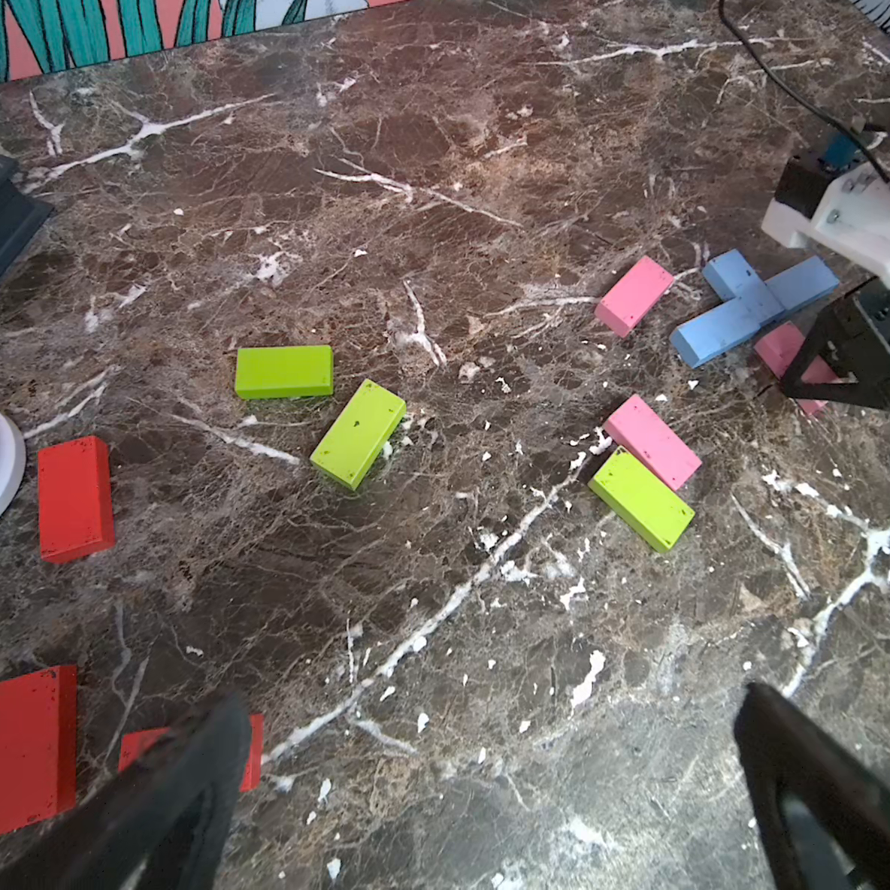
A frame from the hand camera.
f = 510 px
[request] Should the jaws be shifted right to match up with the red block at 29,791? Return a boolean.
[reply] False
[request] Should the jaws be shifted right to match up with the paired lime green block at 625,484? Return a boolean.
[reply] True
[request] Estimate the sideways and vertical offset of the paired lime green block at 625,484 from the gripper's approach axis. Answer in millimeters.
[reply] Right: 85 mm; down: 85 mm.
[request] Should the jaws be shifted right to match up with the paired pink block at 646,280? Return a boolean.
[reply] True
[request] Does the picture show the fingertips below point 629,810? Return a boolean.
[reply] False.
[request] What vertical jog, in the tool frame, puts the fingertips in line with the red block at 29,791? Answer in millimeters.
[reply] Down: 155 mm.
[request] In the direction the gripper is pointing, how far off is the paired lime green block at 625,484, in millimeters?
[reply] 204 mm.
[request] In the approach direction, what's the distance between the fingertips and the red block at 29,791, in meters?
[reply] 0.072 m.
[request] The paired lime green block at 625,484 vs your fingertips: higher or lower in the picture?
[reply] Higher.
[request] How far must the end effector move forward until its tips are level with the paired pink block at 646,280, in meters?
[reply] 0.323 m.
